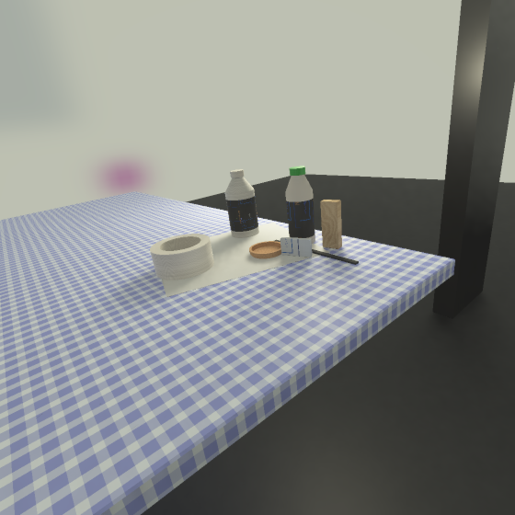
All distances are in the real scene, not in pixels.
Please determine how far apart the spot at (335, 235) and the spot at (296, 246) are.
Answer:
0.076 meters.
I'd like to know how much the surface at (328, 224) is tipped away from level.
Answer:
90°.
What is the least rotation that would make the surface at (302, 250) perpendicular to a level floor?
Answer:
0°.
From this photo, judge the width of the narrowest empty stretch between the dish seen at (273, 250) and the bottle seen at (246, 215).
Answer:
0.082 meters.
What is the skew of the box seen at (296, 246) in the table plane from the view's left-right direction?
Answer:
28°.
